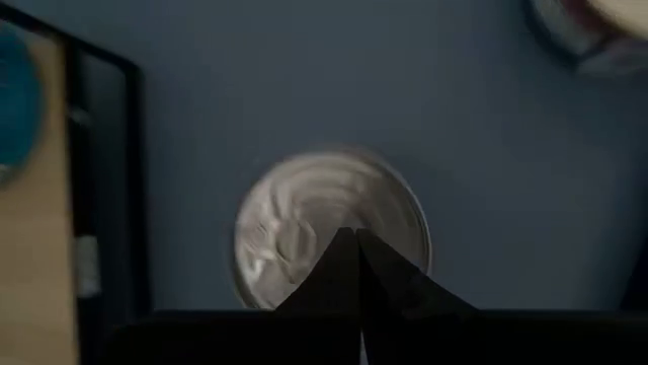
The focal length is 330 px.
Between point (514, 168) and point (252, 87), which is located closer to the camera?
point (514, 168)

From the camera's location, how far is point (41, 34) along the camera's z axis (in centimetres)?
14.6

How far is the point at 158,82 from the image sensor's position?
0.603ft

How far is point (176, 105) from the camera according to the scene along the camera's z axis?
18.2 centimetres

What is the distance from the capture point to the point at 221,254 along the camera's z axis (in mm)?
179

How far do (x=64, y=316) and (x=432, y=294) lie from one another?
0.544 ft

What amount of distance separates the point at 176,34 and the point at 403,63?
0.407ft

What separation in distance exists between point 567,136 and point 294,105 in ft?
0.41

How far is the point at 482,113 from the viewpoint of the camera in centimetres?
15.1

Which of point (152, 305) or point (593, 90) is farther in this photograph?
point (152, 305)

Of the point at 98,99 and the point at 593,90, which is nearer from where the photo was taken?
the point at 593,90

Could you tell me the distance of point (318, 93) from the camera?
0.17 metres

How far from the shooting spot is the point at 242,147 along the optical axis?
17.5 centimetres

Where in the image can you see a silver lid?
(304, 229)

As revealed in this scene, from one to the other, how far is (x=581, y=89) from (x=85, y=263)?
23.8cm

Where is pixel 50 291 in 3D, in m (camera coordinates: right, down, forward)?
(-0.125, 0.049, 0.148)

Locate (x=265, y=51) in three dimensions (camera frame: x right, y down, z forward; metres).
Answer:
(-0.031, -0.069, 0.171)

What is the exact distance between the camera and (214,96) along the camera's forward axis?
0.18 meters
